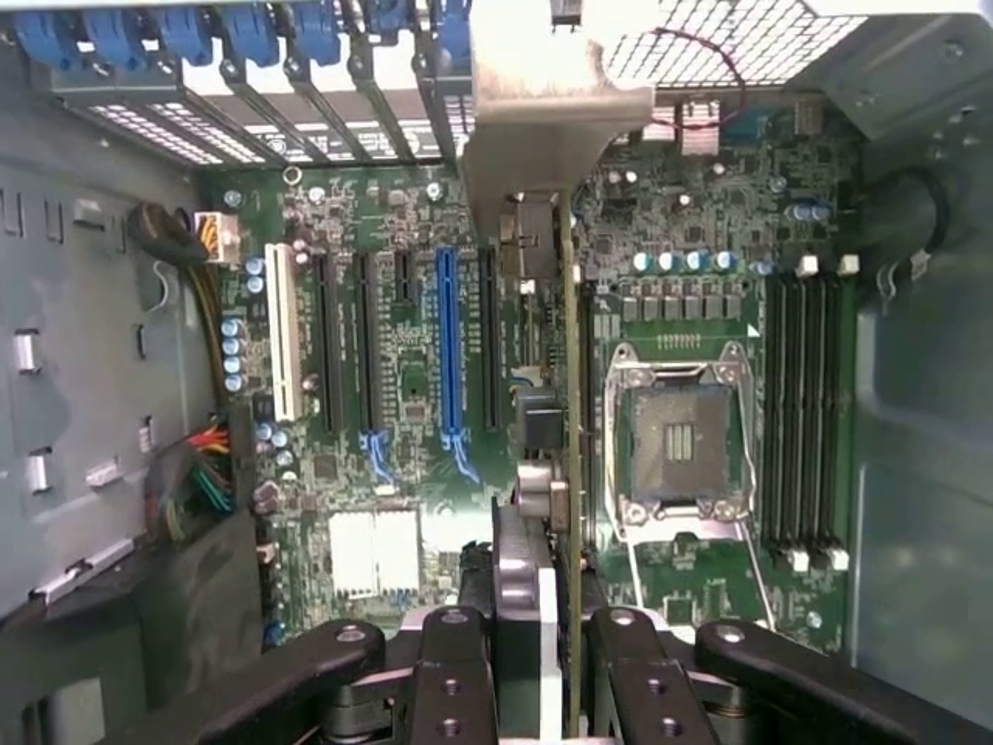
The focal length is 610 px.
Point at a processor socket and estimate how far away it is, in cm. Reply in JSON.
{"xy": [680, 444], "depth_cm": 31.2}
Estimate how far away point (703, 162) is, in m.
0.299
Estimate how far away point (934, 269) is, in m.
0.253
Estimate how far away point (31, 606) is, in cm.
18.5
